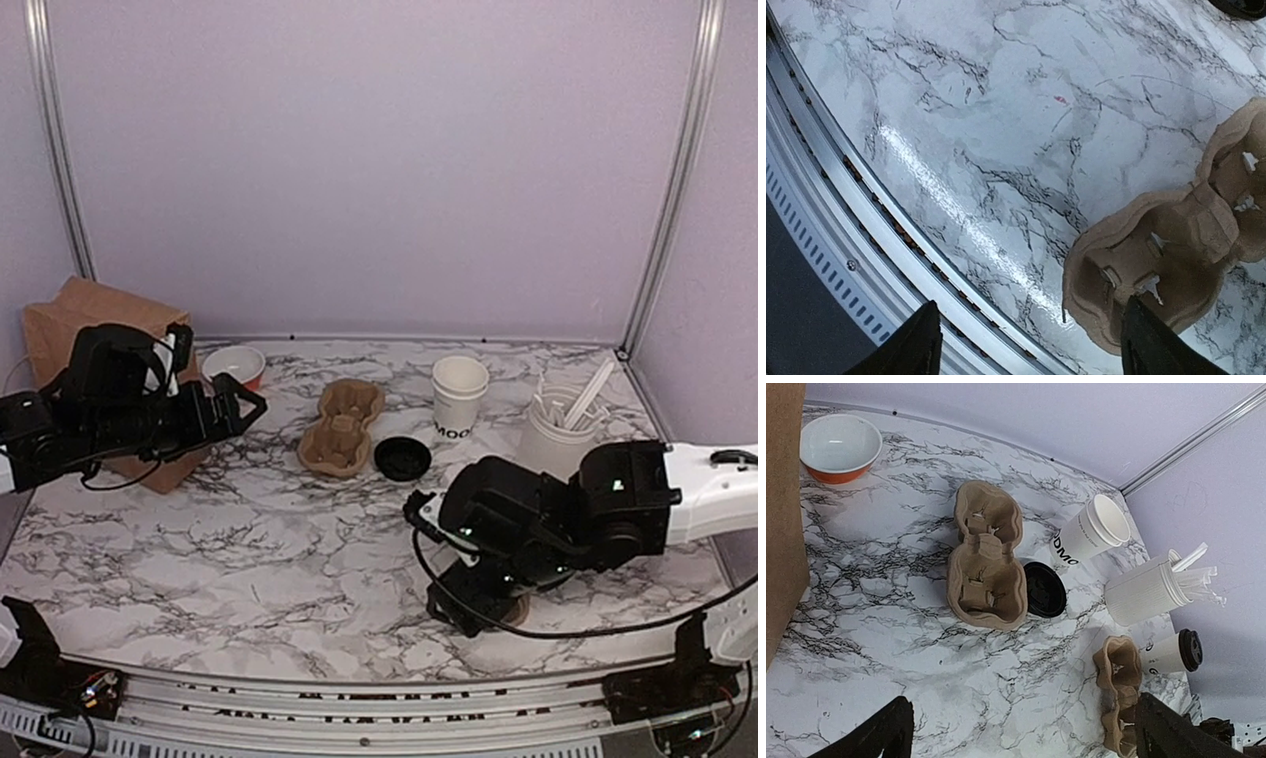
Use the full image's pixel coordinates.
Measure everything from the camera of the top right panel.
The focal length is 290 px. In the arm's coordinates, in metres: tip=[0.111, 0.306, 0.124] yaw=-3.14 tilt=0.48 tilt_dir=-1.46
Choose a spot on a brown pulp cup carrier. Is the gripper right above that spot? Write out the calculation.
Brown pulp cup carrier: at (1195, 228)
Going straight down, the gripper lands at: (1039, 244)
Error right in the picture ≈ 0.101 m
Error up in the picture ≈ 0.016 m
Picture right, in the arm's axes = (cos(yaw), sin(yaw)) = (cos(-3.14), sin(-3.14)) = (-1.000, -0.002)
Picture up, in the arm's axes = (-sin(yaw), cos(yaw)) = (0.002, -1.000)
Move = error right · picture right + error up · picture up = 0.101 · (-1.000, -0.002) + 0.016 · (0.002, -1.000) = (-0.101, -0.016) m
Goal = tip + move = (0.111, 0.306) + (-0.101, -0.016) = (0.010, 0.290) m
Length of the move = √((-0.101)² + (-0.016)²) = 0.102 m
Lined up (within 0.02 m)? 0.102 ≥ 0.02, so no
